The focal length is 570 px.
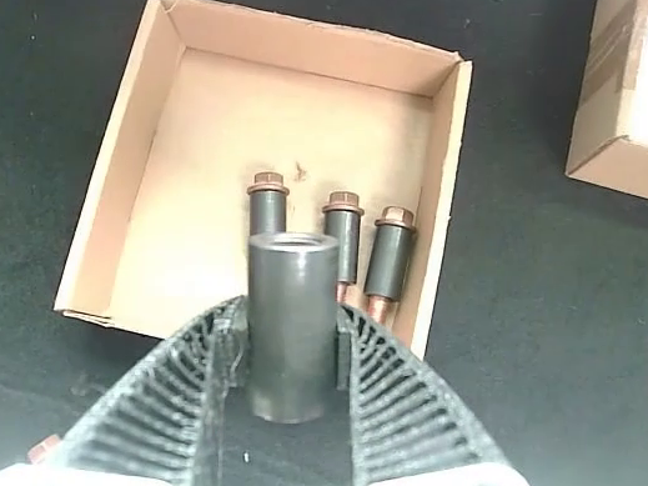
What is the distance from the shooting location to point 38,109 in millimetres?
281

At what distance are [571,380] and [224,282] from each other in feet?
0.568

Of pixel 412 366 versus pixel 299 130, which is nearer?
pixel 412 366

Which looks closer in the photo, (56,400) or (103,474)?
(103,474)

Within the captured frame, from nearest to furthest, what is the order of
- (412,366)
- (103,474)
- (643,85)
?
1. (103,474)
2. (412,366)
3. (643,85)

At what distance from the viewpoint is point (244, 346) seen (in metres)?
0.122

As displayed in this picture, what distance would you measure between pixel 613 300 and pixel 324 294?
22.6 centimetres

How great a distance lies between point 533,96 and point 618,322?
0.398 feet

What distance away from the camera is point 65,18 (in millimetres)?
291

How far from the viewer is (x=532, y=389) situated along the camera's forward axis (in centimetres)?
28.0

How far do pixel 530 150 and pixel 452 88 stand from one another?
0.064 m

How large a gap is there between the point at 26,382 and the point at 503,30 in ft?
0.973

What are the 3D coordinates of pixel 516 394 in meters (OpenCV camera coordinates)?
(0.092, 0.072, 0.279)

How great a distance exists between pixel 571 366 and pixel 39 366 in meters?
0.253

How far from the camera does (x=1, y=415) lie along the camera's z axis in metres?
0.257

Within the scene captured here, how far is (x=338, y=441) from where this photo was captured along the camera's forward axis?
27.1 centimetres

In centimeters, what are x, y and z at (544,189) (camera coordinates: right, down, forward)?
(11.2, -2.7, 29.4)

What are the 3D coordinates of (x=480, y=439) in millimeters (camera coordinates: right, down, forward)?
(24, 30, 90)

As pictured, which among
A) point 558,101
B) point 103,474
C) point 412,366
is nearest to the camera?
point 103,474

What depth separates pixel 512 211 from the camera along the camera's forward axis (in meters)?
0.291

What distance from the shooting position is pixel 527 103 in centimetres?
29.9

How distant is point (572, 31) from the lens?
0.307m
